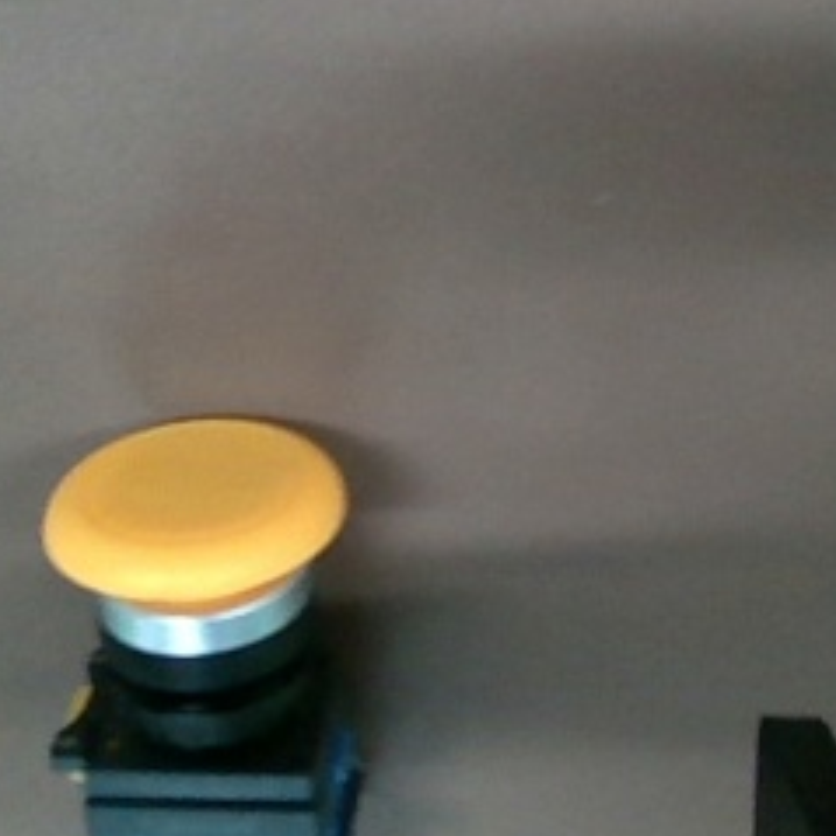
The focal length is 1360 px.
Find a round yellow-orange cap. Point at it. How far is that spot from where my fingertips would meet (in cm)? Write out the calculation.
Where the fingertips would meet: at (374, 750), depth ~ 16.4 cm
Round yellow-orange cap: at (187, 515), depth ~ 17.2 cm
Ahead = object depth - fingertip depth = 17.2 - 16.4 = 0.8 cm
Right of the fingertips ~ -2.4 cm
Down from the fingertips ~ -2.7 cm
Distance = sqrt(ahead**2 + right**2 + down**2) = sqrt(0.8**2 + (-2.4)**2 + (-2.7)**2) = 3.7 cm
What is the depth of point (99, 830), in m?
0.182
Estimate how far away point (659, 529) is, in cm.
19.9
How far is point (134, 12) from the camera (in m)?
0.179
